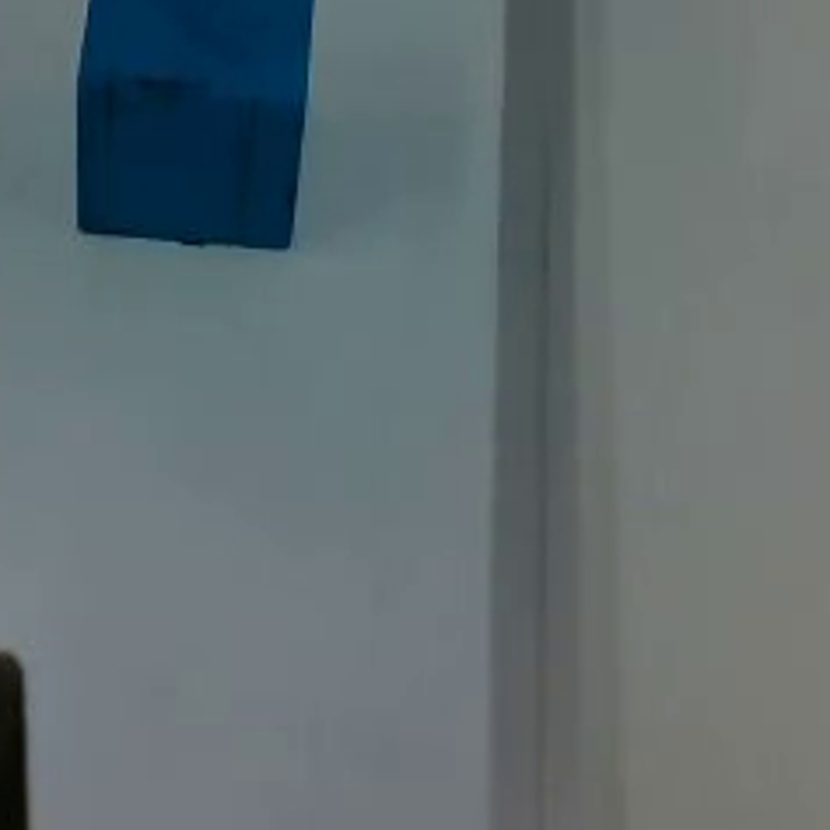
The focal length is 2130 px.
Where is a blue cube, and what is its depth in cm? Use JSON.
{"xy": [201, 22], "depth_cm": 45.6}
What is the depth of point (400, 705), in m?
0.406
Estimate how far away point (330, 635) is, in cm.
41.6
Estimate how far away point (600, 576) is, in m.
0.427
